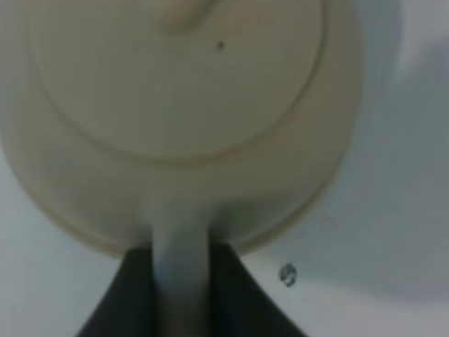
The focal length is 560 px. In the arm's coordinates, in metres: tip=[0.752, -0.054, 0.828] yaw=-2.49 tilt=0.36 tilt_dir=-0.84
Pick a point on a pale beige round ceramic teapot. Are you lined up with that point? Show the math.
Pale beige round ceramic teapot: at (175, 47)
Where the gripper would land: (162, 211)
Offset right in the picture: about 0.002 m
Offset up in the picture: about 0.051 m
Picture right, in the arm's axes = (cos(yaw), sin(yaw)) = (cos(-2.49), sin(-2.49)) = (-0.795, -0.606)
Picture up, in the arm's axes = (-sin(yaw), cos(yaw)) = (0.606, -0.795)
Move = offset right * picture right + offset up * picture up = 0.002 * (-0.795, -0.606) + 0.051 * (0.606, -0.795) = (0.029, -0.042) m
New position = tip + move = (0.752, -0.054) + (0.029, -0.042) = (0.781, -0.096) m
Distance to move = sqrt(0.029^2 + (-0.042)^2) = 0.051 m
Lined up (within 0.02 m)? 0.051 >= 0.02, so no
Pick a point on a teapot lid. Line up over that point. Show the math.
Teapot lid: at (136, 68)
Where the gripper would land: (162, 211)
Offset right in the picture: about -0.008 m
Offset up in the picture: about 0.045 m
Picture right, in the arm's axes = (cos(yaw), sin(yaw)) = (cos(-2.49), sin(-2.49)) = (-0.795, -0.606)
Picture up, in the arm's axes = (-sin(yaw), cos(yaw)) = (0.606, -0.795)
Move = offset right * picture right + offset up * picture up = -0.008 * (-0.795, -0.606) + 0.045 * (0.606, -0.795) = (0.034, -0.031) m
New position = tip + move = (0.752, -0.054) + (0.034, -0.031) = (0.786, -0.085) m
Distance to move = sqrt(0.034^2 + (-0.031)^2) = 0.046 m
Lined up already (within 0.02 m)? 0.046 >= 0.02, so no
